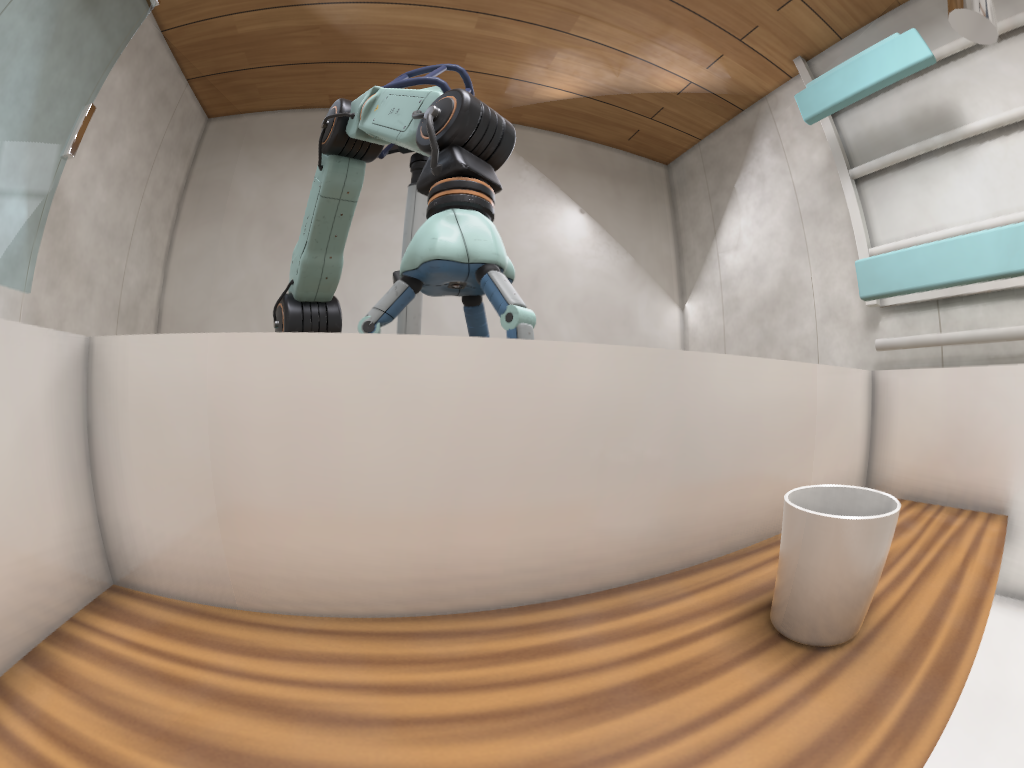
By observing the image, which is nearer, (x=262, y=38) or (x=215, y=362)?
(x=215, y=362)

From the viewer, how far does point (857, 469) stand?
315 millimetres

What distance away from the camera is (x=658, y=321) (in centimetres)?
218.2

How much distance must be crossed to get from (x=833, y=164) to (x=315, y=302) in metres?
2.013

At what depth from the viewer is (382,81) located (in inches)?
58.86

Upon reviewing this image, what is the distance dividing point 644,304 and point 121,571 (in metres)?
2.338

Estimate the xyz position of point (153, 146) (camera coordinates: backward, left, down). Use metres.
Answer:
(-1.010, 1.684, -1.116)

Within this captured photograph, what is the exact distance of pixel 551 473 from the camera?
0.667ft

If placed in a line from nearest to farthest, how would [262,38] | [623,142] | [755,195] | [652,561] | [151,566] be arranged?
[151,566] → [652,561] → [262,38] → [755,195] → [623,142]

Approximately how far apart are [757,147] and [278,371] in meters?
2.313

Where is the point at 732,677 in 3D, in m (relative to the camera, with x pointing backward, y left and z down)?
(-0.114, -0.095, 0.126)

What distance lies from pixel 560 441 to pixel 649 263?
2.261 meters

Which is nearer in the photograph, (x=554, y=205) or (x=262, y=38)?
(x=262, y=38)

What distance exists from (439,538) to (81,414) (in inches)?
8.80

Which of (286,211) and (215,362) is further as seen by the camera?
(286,211)

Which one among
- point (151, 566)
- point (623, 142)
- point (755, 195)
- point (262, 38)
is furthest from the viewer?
point (623, 142)

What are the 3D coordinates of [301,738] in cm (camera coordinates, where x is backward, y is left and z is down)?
(-8.0, 7.3, 12.4)

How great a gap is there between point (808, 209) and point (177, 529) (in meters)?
2.108

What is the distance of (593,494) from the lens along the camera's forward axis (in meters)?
0.210

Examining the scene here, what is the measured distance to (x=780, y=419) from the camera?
262mm

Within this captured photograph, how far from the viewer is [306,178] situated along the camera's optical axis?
161.6 cm

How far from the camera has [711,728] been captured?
0.289 ft

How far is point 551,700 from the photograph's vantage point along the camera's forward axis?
0.386 feet
